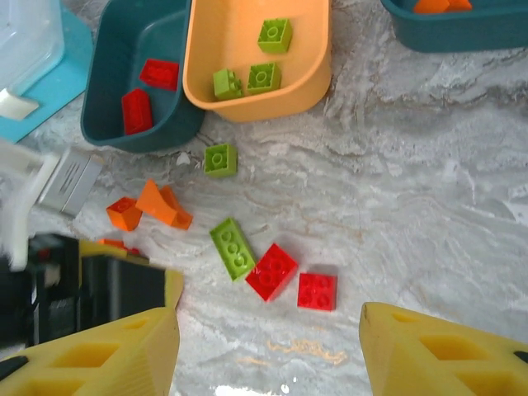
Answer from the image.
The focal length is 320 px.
Prompt: Which direction, right or left, is a sideways-moving arm going if it passes over the green brick at <232, 245> before the small orange square plastic brick at <124, 214>?
A. right
B. left
Response: B

Prompt: To bring the small orange square plastic brick at <124, 214> within the gripper's grasp, should the gripper travel toward the camera image's left side?
A. no
B. yes
Response: B

